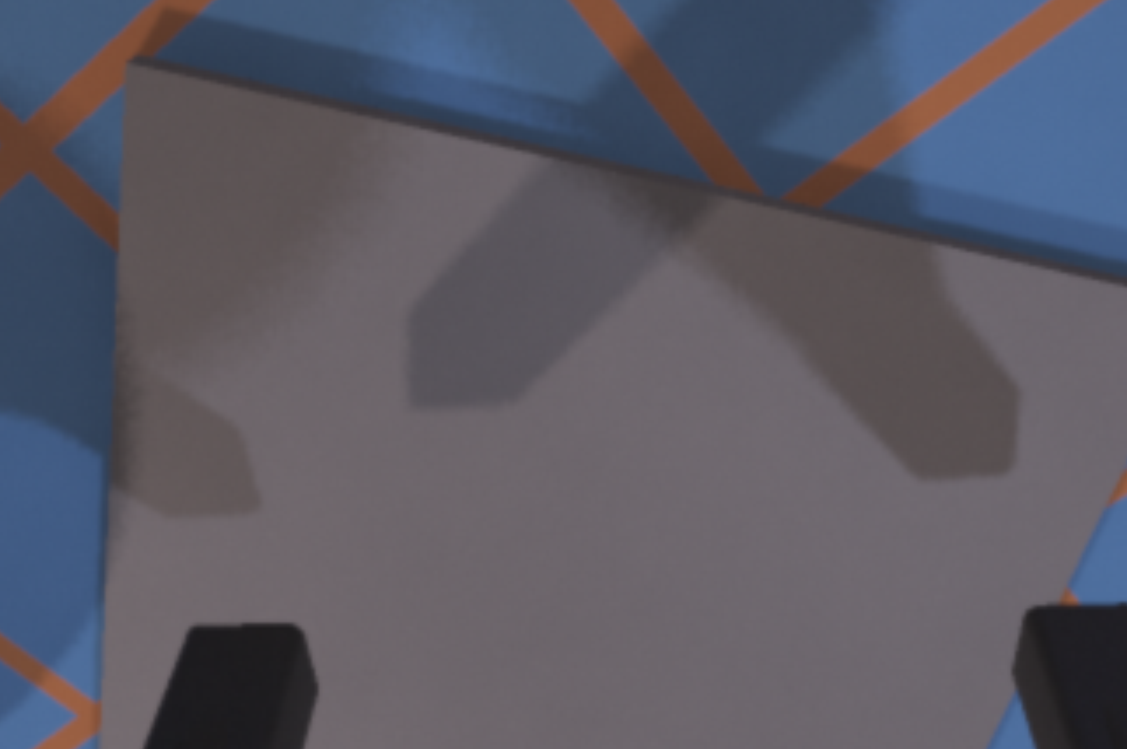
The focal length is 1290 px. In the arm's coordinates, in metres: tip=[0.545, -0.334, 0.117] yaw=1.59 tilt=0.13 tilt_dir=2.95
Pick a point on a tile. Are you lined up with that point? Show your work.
Tile: at (593, 512)
Where the gripper would land: (657, 533)
Gap right in the picture ≈ -0.007 m
Gap up in the picture ≈ 0.003 m
Picture right, in the arm's axes = (cos(yaw), sin(yaw)) = (cos(1.59), sin(1.59)) = (-0.019, 1.000)
Picture up, in the arm's axes = (-sin(yaw), cos(yaw)) = (-1.000, -0.019)
Move = gap right × picture right + gap up × picture up = -0.007 × (-0.019, 1.000) + 0.003 × (-1.000, -0.019) = (-0.003, -0.007) m
New position = tip + move = (0.545, -0.334) + (-0.003, -0.007) = (0.542, -0.341) m
Length of the move = √((-0.003)² + (-0.007)²) = 0.008 m
Lined up (within 0.02 m)? 0.008 < 0.02, so yes
